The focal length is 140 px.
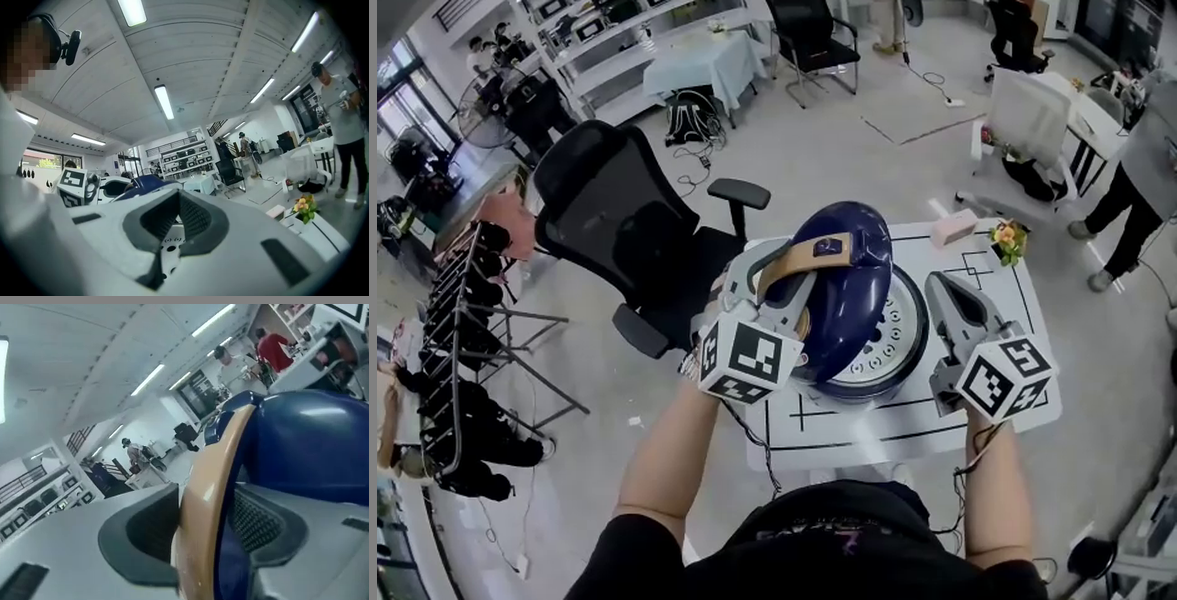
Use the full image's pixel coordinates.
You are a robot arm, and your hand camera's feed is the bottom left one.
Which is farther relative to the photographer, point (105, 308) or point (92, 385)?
point (92, 385)

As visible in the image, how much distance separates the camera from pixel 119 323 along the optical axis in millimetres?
1388

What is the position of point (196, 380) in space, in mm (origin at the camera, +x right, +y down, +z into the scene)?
(410, -2682, 4716)

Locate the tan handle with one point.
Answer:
(202,528)

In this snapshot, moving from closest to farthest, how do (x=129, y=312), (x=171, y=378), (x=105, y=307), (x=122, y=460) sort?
(x=105, y=307)
(x=129, y=312)
(x=171, y=378)
(x=122, y=460)

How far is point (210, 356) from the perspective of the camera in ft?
14.026

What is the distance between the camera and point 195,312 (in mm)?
2003

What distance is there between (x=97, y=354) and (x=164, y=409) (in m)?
3.246

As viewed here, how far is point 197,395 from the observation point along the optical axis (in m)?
4.948

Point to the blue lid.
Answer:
(324, 449)

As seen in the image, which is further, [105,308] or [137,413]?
[137,413]

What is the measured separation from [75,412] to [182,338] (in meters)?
3.198

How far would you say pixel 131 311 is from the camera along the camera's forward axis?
4.206 feet

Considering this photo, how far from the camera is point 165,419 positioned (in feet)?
16.564

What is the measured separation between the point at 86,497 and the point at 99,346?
2663 millimetres

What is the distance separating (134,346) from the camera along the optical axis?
211.9cm

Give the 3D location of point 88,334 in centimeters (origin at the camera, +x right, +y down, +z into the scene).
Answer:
(-136.6, -144.5, 124.5)

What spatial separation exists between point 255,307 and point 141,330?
12.712 ft

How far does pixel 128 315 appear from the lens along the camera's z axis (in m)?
1.323
